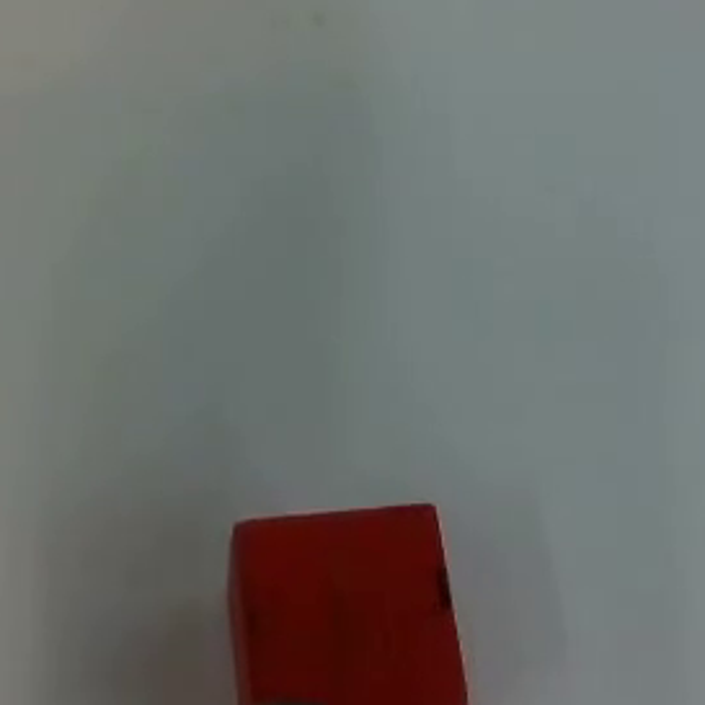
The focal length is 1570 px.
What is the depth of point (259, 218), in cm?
46.4
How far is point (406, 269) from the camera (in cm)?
46.3
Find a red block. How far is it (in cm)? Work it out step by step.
Position in the image: (344, 623)
Opposite edges: (236, 646), (455, 627)
Size in the image = sqrt((455 - 236)**2 + (646 - 627)**2) = 220 px
Physical size ~ 5.0 cm
Depth = focal length * physical size / size in the image = 1570 * 5.0 / 220 = 35.7 cm
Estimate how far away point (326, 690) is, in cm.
35.0
